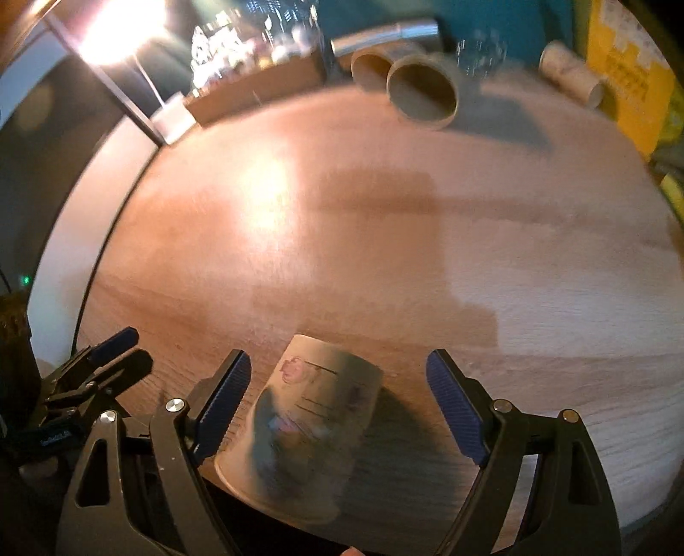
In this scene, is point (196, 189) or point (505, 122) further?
point (196, 189)

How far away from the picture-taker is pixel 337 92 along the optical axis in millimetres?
287

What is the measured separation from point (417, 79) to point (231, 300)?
0.900ft

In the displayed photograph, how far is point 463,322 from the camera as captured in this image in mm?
157

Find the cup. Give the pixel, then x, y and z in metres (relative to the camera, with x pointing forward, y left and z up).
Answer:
[299,432], at (0.106, 0.017, -0.070)

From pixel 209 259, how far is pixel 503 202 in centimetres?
27.8

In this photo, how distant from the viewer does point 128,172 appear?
1.249ft

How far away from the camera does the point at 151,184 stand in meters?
0.377

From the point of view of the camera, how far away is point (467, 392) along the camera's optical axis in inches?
3.06

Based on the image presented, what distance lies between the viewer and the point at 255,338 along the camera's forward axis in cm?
20.1

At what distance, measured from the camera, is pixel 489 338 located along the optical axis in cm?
14.8

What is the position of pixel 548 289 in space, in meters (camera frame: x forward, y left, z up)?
(0.142, -0.149, -0.006)

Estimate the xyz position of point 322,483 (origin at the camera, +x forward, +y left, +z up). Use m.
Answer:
(0.098, 0.007, -0.097)

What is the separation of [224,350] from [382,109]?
0.296m

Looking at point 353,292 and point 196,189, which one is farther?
point 196,189

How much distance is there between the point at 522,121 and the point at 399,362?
27.3cm

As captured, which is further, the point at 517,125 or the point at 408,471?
the point at 517,125

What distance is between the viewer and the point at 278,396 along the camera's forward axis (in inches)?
4.67
